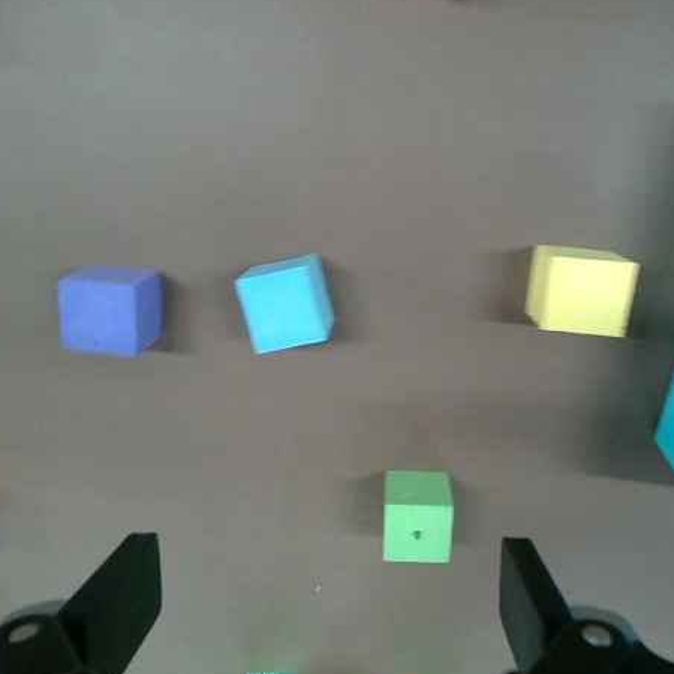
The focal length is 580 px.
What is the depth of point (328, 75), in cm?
46.2
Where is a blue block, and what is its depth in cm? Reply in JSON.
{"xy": [111, 306], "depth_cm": 46.3}
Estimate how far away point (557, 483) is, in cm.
56.4
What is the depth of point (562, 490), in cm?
56.6
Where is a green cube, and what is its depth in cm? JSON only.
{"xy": [418, 509], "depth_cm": 51.3}
